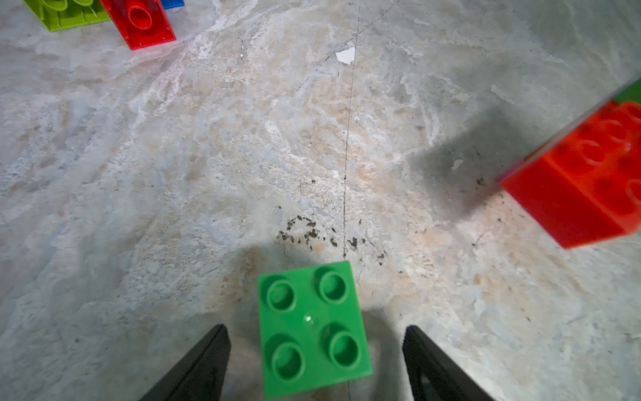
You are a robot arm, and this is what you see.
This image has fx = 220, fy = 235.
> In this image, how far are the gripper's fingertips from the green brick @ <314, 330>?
Around 1.2 in
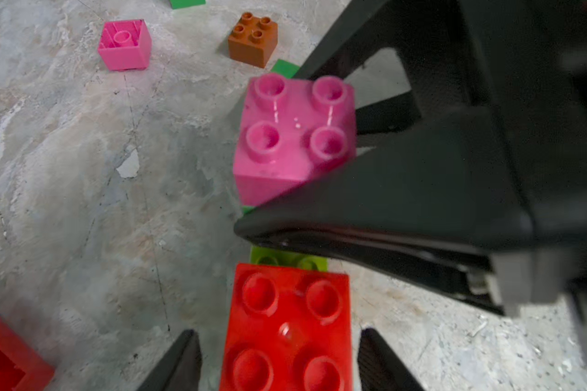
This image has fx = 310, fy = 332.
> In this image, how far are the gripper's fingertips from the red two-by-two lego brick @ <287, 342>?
Around 0.8 in
